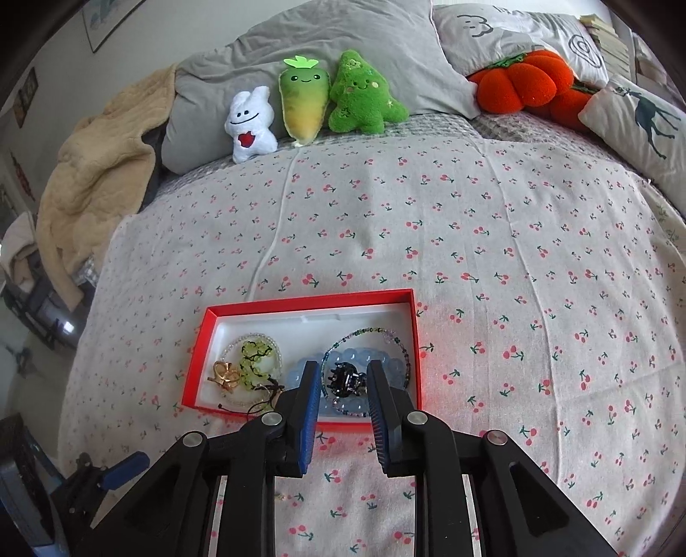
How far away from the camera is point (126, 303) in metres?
0.356

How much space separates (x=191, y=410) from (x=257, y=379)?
0.102 meters

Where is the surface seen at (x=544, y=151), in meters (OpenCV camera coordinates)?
(0.324, -0.244, 0.284)

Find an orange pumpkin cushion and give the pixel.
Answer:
[519, 82]

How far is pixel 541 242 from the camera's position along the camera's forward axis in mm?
239

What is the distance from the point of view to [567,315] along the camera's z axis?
18.3cm

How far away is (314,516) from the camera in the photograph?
0.147 metres

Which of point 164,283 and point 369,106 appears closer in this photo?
point 164,283

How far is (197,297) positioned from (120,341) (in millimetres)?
176

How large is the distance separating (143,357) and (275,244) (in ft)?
0.765

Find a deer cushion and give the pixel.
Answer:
[643,116]

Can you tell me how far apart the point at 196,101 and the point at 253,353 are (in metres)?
0.742

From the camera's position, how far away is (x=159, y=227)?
1.381 feet

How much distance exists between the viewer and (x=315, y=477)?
16.5cm

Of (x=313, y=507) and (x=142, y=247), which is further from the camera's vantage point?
(x=142, y=247)

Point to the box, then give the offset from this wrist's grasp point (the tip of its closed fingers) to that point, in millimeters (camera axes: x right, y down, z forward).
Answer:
(308, 302), offset (-28, -36, 71)

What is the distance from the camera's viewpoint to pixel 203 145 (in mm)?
553

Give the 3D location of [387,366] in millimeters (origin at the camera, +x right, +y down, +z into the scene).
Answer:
(28, 43, 168)

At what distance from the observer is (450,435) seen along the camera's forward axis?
6.6cm

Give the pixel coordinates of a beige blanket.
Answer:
[98, 167]

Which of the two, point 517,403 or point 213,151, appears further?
point 213,151
